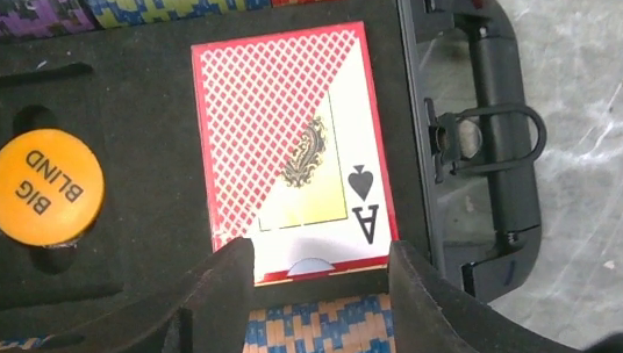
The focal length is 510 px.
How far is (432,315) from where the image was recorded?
0.286 feet

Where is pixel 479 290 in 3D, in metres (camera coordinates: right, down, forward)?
(0.069, 0.047, 0.202)

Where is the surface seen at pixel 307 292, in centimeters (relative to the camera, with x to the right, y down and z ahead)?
(-0.1, 4.5, 19.6)

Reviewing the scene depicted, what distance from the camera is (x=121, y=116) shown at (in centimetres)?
20.0

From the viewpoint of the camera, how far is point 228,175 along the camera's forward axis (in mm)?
189

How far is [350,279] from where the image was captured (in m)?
0.194

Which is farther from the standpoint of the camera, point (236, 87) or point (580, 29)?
point (580, 29)

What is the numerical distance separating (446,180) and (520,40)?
0.079m

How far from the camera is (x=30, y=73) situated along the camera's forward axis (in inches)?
7.99

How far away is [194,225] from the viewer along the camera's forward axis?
197 mm

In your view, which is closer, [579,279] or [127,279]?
[127,279]

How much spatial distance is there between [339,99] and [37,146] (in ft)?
0.424

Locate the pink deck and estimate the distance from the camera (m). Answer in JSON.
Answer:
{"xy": [295, 143], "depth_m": 0.188}

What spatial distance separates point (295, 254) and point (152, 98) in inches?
3.24

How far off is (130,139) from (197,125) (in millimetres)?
26

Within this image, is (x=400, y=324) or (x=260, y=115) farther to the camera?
(x=260, y=115)

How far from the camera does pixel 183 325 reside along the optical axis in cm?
8.7

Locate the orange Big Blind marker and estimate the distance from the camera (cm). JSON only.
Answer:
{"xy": [47, 188], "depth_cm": 21.4}

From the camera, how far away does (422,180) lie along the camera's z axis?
0.641 ft
